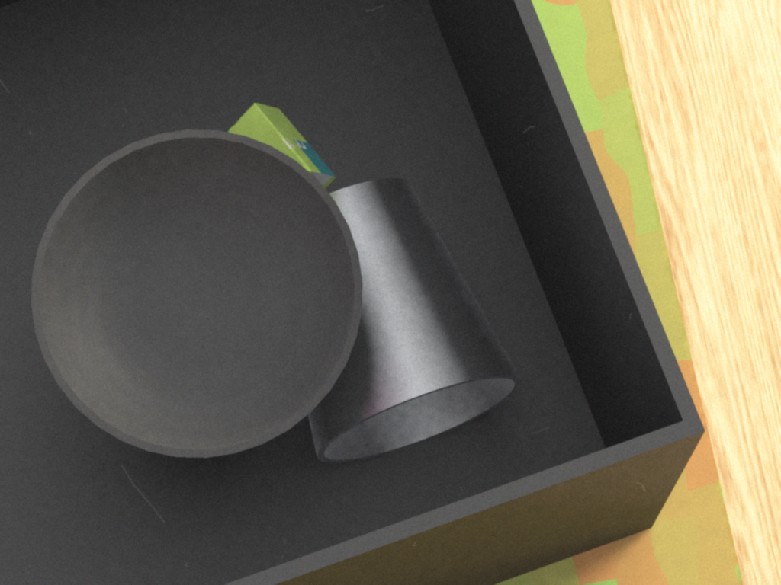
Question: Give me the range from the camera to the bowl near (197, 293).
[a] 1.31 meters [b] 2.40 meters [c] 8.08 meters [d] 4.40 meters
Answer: a

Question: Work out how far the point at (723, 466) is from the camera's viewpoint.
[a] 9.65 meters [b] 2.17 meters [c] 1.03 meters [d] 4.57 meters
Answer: b

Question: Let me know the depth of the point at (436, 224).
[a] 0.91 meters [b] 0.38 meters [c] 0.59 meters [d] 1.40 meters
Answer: d

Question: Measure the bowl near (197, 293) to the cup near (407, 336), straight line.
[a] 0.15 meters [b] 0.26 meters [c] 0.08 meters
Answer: c

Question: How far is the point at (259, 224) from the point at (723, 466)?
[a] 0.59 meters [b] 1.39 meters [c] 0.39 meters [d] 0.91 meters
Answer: d

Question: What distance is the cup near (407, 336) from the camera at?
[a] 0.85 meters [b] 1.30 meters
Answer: b

